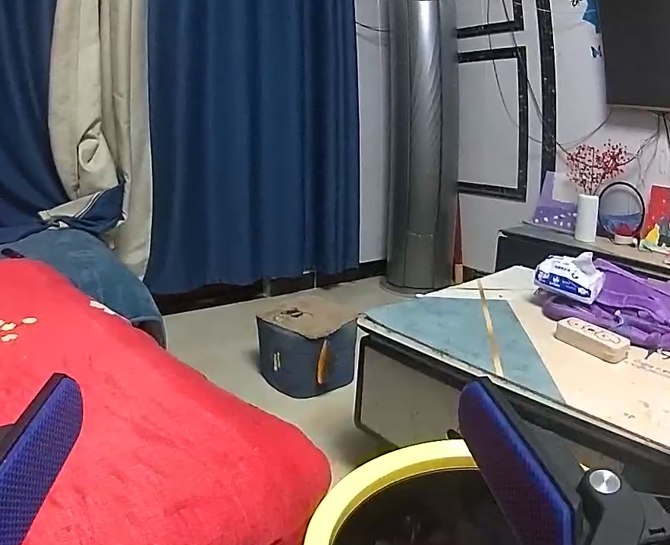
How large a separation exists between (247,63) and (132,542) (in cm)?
211.5

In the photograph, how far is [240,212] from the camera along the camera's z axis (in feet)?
7.00

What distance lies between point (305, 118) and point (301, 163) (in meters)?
0.23

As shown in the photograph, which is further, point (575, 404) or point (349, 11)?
point (349, 11)

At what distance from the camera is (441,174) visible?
238.1cm

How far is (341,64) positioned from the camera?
7.281ft

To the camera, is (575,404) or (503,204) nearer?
(575,404)

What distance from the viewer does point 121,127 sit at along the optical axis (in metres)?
1.64

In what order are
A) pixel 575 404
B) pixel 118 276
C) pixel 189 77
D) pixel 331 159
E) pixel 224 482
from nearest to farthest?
pixel 224 482 < pixel 575 404 < pixel 118 276 < pixel 189 77 < pixel 331 159

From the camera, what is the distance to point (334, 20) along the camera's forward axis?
2.13m

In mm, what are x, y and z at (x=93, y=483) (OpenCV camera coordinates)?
(-143, 132, 236)

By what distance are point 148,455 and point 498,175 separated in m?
2.44

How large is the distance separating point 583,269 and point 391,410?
53.4 cm

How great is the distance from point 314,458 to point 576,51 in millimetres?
2305

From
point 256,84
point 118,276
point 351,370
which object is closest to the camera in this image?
point 118,276

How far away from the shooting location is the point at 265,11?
1968mm

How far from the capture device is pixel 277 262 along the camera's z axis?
2327 millimetres

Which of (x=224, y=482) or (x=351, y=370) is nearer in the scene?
(x=224, y=482)

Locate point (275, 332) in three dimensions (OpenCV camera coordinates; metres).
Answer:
(-0.183, 0.186, 1.440)

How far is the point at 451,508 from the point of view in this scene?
0.40m

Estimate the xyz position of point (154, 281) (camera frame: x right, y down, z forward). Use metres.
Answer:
(-0.805, 0.043, 1.977)

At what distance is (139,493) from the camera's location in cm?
24.0
